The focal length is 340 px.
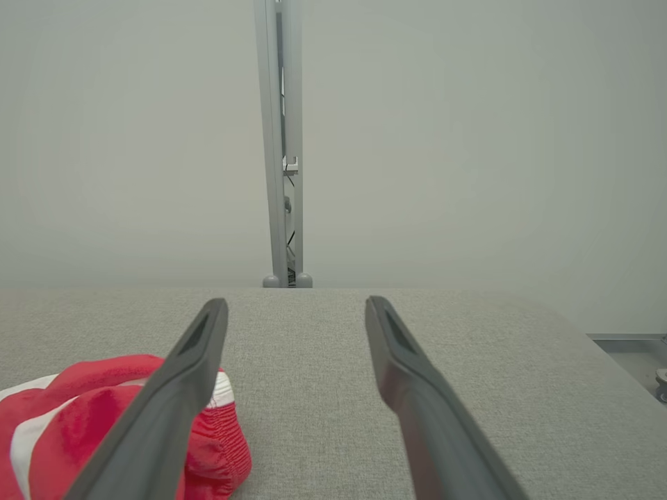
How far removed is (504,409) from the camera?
0.993 ft

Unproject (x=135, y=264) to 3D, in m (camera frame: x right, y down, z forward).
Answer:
(-0.467, 0.032, 0.757)

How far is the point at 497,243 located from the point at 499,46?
1.256 ft

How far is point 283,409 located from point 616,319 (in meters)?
0.970

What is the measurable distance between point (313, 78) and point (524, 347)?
22.00 inches

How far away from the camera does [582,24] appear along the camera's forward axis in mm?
650

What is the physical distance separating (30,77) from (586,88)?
1040 millimetres

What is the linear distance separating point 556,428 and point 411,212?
1.745ft

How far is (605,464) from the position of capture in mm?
259

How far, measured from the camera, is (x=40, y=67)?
59.4 cm

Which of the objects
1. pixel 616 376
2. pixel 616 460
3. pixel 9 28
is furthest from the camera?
pixel 9 28

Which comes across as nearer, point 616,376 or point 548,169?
point 616,376

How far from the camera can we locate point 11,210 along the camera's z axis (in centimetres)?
68.2

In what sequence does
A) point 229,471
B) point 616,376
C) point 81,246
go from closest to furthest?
point 229,471 → point 616,376 → point 81,246

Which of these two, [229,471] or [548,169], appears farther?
[548,169]

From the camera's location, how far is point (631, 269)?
2.785 ft

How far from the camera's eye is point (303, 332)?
387 mm

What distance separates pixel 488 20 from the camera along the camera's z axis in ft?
2.099

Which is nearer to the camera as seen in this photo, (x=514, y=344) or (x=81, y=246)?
(x=514, y=344)

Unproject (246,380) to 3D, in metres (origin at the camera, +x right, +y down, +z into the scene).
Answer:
(-0.081, 0.123, 0.307)

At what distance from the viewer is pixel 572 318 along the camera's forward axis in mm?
896

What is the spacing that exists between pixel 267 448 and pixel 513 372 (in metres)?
0.251

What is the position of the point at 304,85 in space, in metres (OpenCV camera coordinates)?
(-0.056, -0.306, 0.661)
